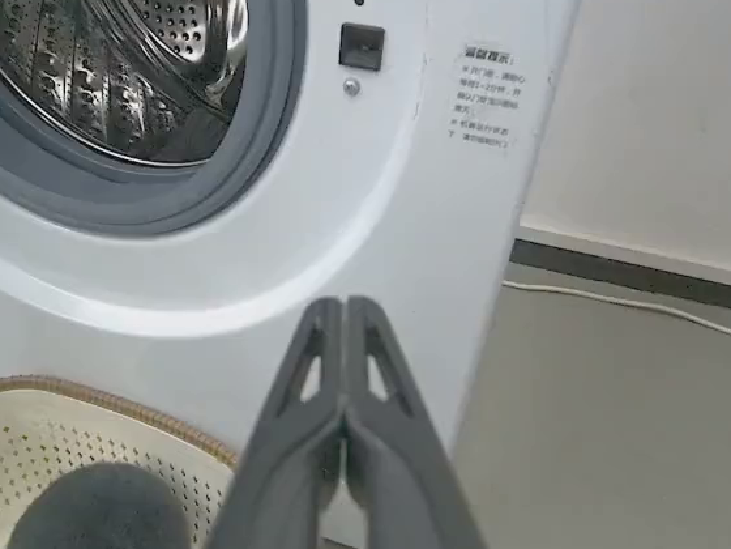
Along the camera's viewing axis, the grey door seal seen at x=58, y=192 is 46 centimeters out.
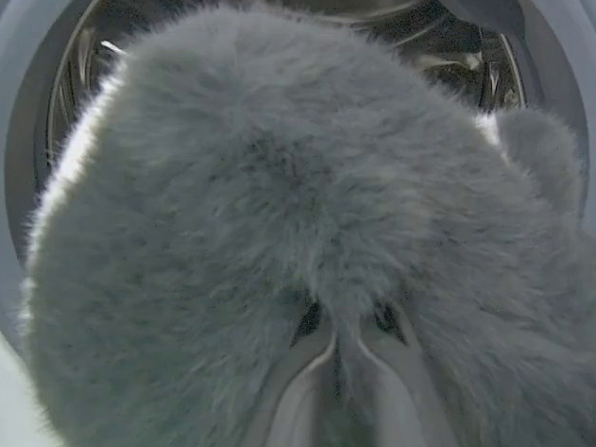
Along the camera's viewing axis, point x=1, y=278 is 23 centimeters out.
